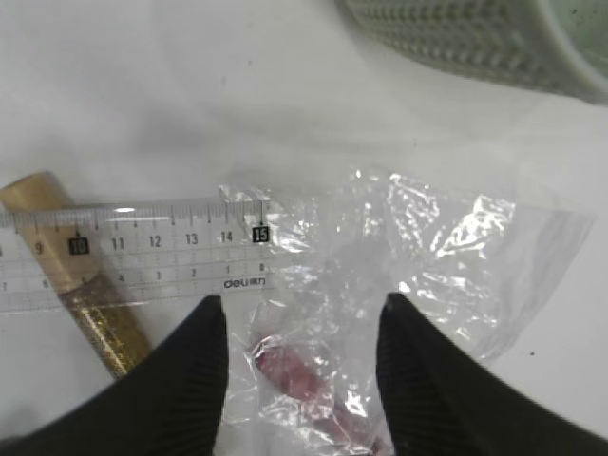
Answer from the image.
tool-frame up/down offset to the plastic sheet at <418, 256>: 21mm down
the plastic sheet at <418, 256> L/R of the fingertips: right
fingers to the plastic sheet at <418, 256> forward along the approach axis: 62mm
